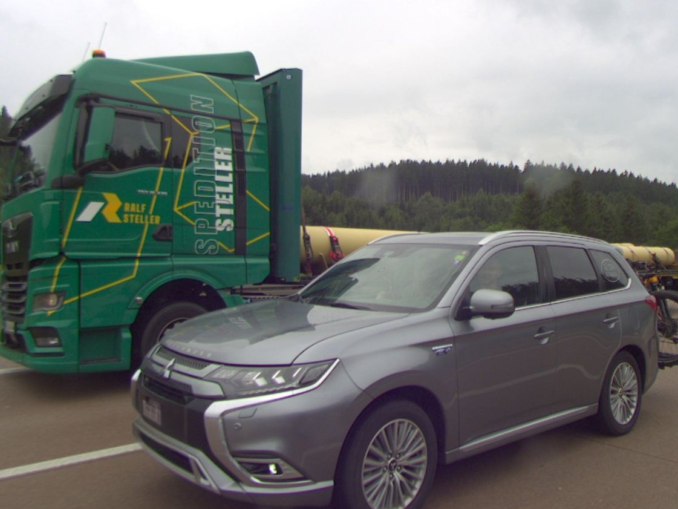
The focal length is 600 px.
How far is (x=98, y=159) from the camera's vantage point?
6.29 meters

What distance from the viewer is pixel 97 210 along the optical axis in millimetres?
6301

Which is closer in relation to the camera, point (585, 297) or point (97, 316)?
point (585, 297)

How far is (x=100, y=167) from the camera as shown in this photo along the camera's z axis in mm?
6232

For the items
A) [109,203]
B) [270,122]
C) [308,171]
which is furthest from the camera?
[308,171]

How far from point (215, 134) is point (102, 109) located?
4.35ft

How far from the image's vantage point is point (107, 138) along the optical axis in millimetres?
6439

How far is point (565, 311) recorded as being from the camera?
14.2 feet

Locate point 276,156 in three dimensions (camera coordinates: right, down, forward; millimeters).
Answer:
(-782, -1185, 7564)

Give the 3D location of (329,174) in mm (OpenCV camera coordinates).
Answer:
(-127, -1032, 8004)

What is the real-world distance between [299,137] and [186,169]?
1.63 metres

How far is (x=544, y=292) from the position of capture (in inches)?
184

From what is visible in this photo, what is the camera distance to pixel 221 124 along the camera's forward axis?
718cm

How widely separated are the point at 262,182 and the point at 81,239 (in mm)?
2136

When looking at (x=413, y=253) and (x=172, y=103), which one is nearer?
(x=413, y=253)

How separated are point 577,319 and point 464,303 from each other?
119cm

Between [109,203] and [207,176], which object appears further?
[207,176]

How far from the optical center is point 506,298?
13.0 feet

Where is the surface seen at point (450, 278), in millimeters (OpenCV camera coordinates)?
(1046, 214, 5577)

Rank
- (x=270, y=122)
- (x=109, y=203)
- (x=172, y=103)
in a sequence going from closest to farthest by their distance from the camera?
(x=109, y=203) → (x=172, y=103) → (x=270, y=122)

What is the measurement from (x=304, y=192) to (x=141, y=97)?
2431 millimetres

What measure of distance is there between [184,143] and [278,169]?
1198 millimetres

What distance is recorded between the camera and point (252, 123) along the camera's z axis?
24.3 ft
